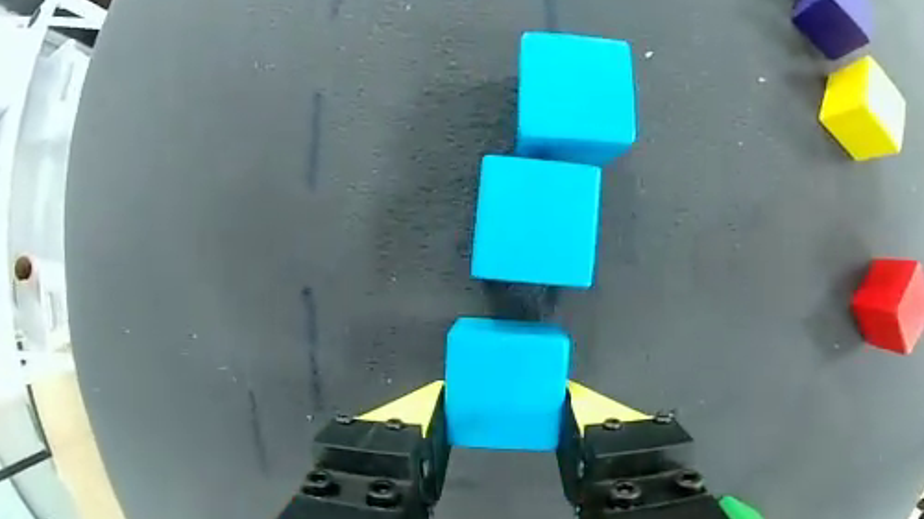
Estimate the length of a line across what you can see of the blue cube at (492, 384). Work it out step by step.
Real size ~ 3.1 cm
Opposite edges: (443, 381), (567, 390)
Size in pixels = sqrt((567 - 443)**2 + (390 - 381)**2) = 124 px
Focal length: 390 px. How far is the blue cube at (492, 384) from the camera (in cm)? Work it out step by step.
Distance from the camera = focal length * real size / size in pixels = 390 * 3.1 / 124 = 9.8 cm
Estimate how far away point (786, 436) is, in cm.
12.0
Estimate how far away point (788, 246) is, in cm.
12.1
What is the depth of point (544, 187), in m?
0.092
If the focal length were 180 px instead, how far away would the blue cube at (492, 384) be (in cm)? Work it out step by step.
Distance from the camera = focal length * real size / size in pixels = 180 * 3.1 / 124 = 4.5 cm
